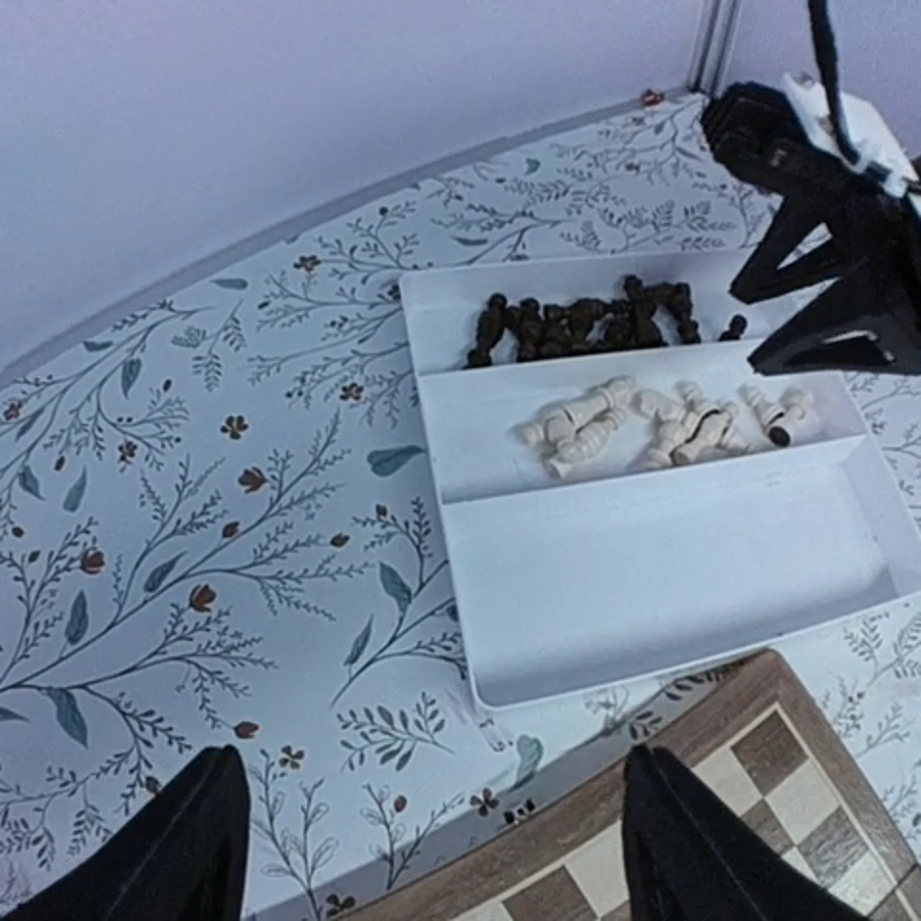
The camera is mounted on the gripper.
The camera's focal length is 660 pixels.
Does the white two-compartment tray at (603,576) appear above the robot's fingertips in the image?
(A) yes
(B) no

A

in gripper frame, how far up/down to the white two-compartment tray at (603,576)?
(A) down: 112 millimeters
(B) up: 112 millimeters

A

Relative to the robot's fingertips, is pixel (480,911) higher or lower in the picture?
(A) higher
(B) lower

B

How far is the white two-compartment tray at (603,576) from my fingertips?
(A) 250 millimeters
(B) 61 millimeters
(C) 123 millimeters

A

